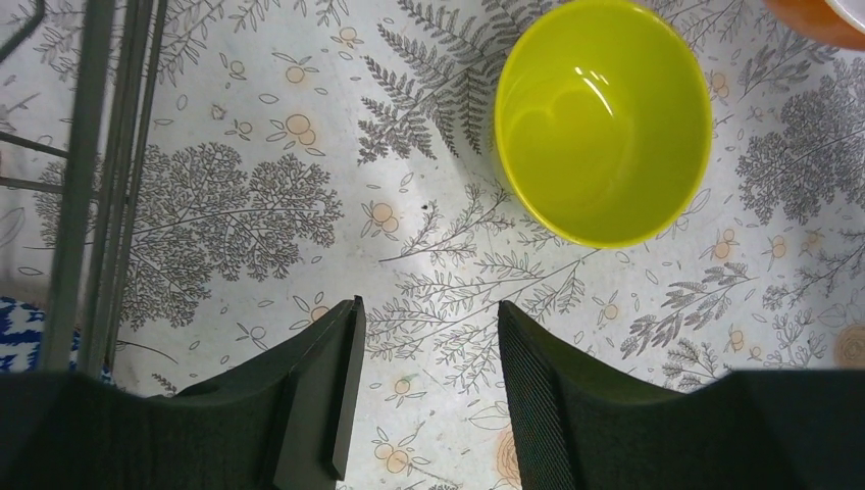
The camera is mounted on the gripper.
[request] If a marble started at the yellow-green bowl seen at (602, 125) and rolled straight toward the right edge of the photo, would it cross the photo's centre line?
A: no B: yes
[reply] A: no
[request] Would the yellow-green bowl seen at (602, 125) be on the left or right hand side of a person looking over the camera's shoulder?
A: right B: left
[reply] A: right
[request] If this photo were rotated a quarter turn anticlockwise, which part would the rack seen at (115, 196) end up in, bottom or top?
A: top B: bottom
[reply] B: bottom
